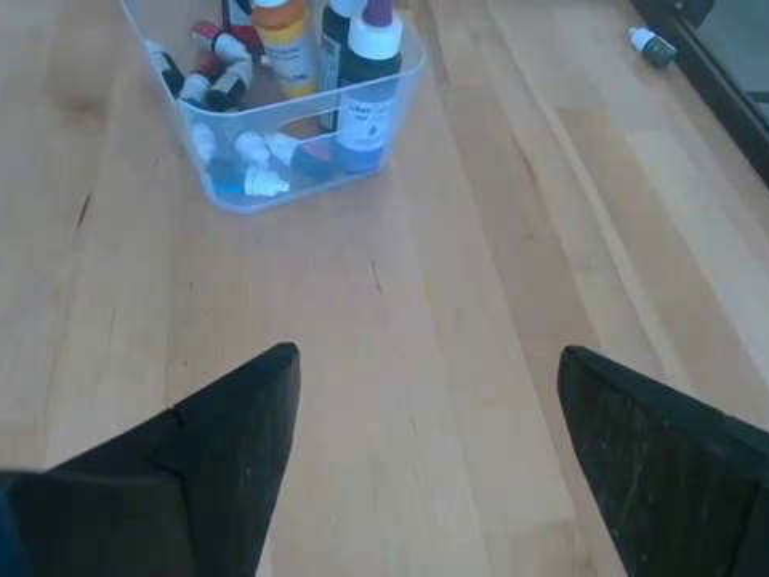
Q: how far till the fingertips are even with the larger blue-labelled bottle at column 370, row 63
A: Approximately 20cm.
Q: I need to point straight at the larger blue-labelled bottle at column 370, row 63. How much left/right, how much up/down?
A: About 2cm left and 7cm up.
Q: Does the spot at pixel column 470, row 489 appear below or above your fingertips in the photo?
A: The spot at pixel column 470, row 489 appears below the fingertips in the photo.
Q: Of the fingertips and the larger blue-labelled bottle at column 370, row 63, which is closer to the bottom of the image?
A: The fingertips are closer to the bottom edge than the larger blue-labelled bottle at column 370, row 63.
